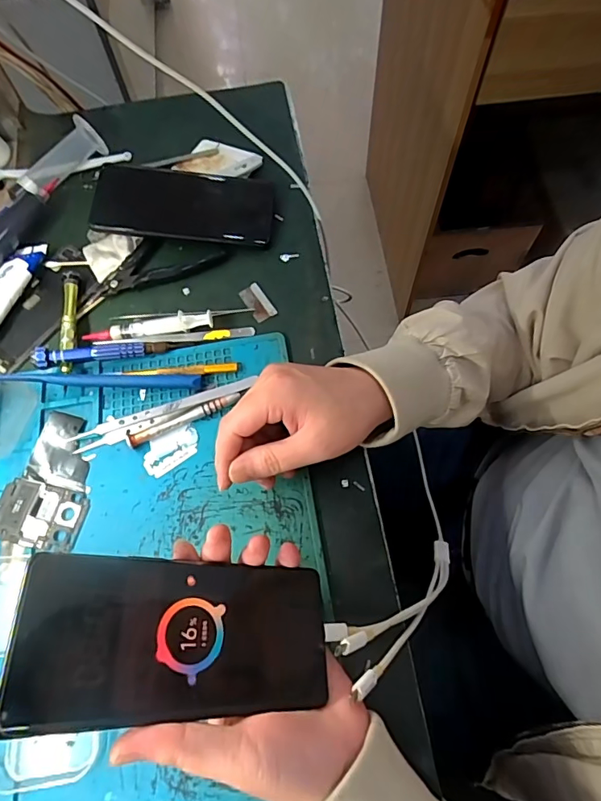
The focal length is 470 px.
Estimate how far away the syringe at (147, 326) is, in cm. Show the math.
Edge pixels: (82, 336), (213, 319)
Actual span parallel to the image plane ~ 11.5 cm
Span in pixels = sqrt((213 - 82)**2 + (336 - 319)**2) = 132 px
Distance = focal length * actual span / span in pixels = 470 * 11.5 / 132 = 40.9 cm
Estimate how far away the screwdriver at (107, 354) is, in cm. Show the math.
Edge pixels: (30, 358), (167, 350)
Actual span parallel to the image plane ~ 11.4 cm
Span in pixels = sqrt((167 - 30)**2 + (358 - 350)**2) = 137 px
Distance = focal length * actual span / span in pixels = 470 * 11.4 / 137 = 39.1 cm
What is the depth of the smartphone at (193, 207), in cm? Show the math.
Edge pixels: (93, 196), (275, 216)
Actual span parallel to the image plane ~ 17.6 cm
Span in pixels = sqrt((275 - 93)**2 + (216 - 196)**2) = 183 px
Distance = focal length * actual span / span in pixels = 470 * 17.6 / 183 = 45.2 cm
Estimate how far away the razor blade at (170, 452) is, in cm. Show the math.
Edge pixels: (143, 467), (198, 435)
Actual span parallel to the image plane ~ 5.0 cm
Span in pixels = sqrt((198 - 143)**2 + (467 - 435)**2) = 64 px
Distance = focal length * actual span / span in pixels = 470 * 5.0 / 64 = 36.7 cm
